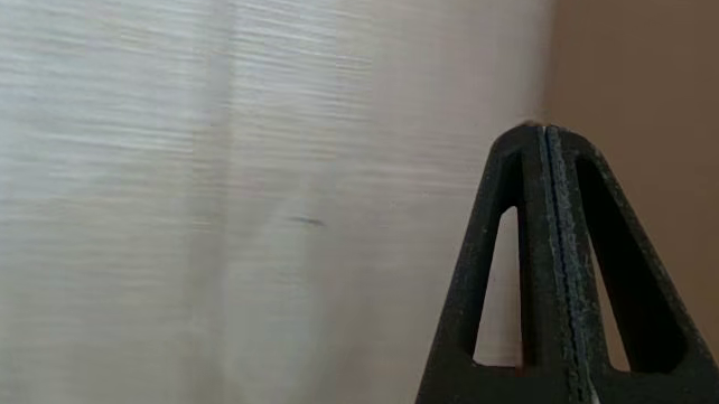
Q: Which object, the point at <437, 137> or the point at <109, 160>, has more distance to the camera?
1) the point at <109, 160>
2) the point at <437, 137>
A: 2
Q: What depth does the camera see the point at <392, 54> at?
1) 17.3 cm
2) 10.1 cm
A: 1
Q: So how far away from us is the point at <395, 80> in this picture?
1) 5.3 cm
2) 17.4 cm
3) 9.6 cm
4) 2.9 cm
A: 2
Q: From where this photo was taken, how far away is the point at <324, 246>?
1) 16.9 cm
2) 7.8 cm
A: 1
Q: From this vantage point, how far off is the point at <117, 119>?
1) 15.2 cm
2) 36.5 cm
3) 23.5 cm
A: 1
Q: Estimate how far from the lens the point at <41, 150> is.
1) 27.3 cm
2) 14.7 cm
3) 50.8 cm
A: 2
Q: Estimate the distance that separates the point at <41, 150> and the point at <109, 160>.
A: 1.2 cm.
